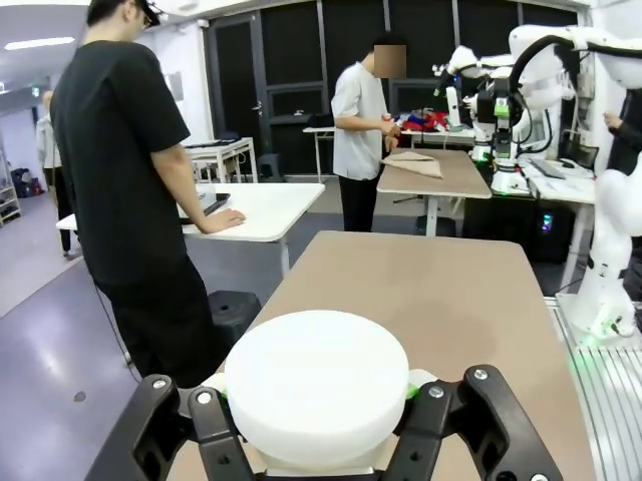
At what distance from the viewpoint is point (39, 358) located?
1.838 m

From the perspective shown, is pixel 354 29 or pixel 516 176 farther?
pixel 354 29

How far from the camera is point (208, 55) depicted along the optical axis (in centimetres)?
488.9

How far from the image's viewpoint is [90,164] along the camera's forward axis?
0.810m

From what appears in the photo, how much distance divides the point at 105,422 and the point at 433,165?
2356 millimetres

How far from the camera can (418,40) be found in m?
3.977

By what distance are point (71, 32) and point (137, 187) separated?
5.889 meters

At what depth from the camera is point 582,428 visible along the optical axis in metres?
0.377

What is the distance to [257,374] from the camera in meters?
0.099

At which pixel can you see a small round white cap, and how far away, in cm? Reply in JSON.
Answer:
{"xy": [314, 386], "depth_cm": 9.5}

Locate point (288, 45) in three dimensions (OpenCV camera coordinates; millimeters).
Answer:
(-432, -2812, 4491)

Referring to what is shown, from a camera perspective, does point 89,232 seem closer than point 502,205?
Yes

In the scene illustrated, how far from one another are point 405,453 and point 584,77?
4872 mm

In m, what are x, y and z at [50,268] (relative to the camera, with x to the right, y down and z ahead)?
(-2.834, 0.213, 3.082)

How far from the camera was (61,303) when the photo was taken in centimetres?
248.7

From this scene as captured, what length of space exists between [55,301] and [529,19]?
19.739 feet

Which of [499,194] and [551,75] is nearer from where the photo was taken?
[551,75]

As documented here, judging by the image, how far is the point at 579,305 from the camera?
75.2 centimetres
